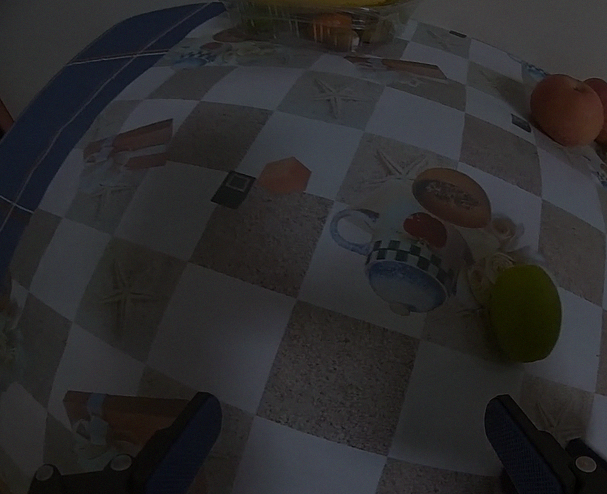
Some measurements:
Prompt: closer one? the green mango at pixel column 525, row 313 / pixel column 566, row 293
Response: It's the green mango at pixel column 525, row 313.

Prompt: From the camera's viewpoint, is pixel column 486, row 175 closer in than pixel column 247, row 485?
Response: No

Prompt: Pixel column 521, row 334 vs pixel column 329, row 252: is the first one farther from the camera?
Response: No

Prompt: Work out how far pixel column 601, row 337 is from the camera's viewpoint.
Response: Close to 5.3 in.

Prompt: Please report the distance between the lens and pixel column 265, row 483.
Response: Looks like 4.7 in.

